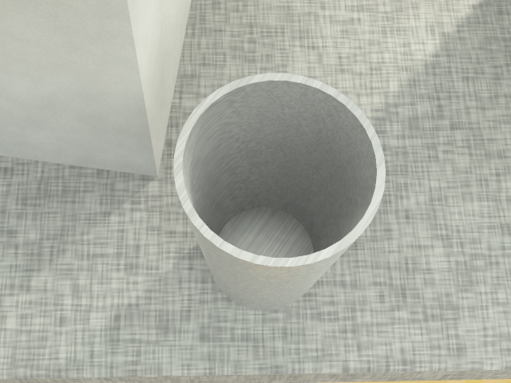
<question>Please determine how far apart the spot at [202, 48] and the cup at pixel [277, 183] are.</question>
<answer>10 cm</answer>
<question>how far away is the spot at [111, 262] from the spot at [279, 117]</question>
<answer>11 cm</answer>
<question>Please give distance of the spot at [367, 106] from the spot at [37, 140].</question>
<answer>16 cm</answer>
<question>Okay, the cup at pixel [277, 183] versus the spot at [352, 130]: which one's closer to the camera?</question>
<answer>the spot at [352, 130]</answer>
<question>Estimate the real-world distance between the spot at [347, 144] and the spot at [352, 130].</question>
<answer>1 cm</answer>
